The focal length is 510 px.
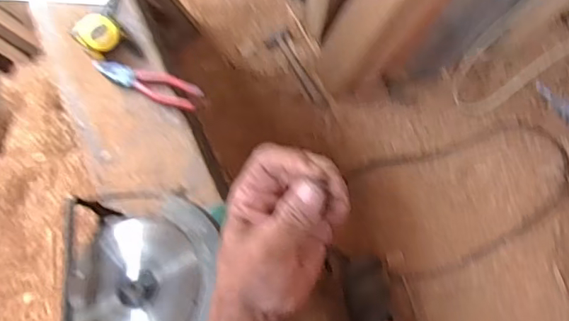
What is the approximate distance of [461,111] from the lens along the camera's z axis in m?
1.398

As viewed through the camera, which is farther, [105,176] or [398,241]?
[398,241]

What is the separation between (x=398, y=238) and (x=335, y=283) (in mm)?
214

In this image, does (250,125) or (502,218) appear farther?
(250,125)

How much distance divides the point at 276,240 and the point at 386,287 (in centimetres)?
102.5

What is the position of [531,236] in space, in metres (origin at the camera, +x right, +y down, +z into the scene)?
(0.657, 0.203, 1.279)

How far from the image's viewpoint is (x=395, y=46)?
4.368 ft

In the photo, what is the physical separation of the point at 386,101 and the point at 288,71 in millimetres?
316

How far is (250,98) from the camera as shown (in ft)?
5.061

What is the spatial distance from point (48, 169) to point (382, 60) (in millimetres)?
856

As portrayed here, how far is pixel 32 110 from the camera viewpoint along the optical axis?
131.9 centimetres

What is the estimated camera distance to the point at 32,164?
1233 millimetres

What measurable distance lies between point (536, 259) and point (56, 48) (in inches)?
46.72

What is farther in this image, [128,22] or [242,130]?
[242,130]

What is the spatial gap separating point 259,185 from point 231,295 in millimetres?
79

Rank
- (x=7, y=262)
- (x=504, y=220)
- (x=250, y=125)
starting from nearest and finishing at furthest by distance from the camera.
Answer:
(x=7, y=262), (x=504, y=220), (x=250, y=125)

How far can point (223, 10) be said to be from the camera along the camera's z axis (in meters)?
1.618

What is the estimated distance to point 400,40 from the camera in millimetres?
1315

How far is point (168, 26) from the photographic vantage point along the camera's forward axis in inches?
59.81

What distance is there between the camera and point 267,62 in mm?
1548

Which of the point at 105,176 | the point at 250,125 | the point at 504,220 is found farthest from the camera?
the point at 250,125

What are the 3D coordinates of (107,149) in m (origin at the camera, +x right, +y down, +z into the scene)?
(-0.286, -0.018, 0.886)

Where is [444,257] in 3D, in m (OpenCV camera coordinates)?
(0.426, 0.258, 1.304)
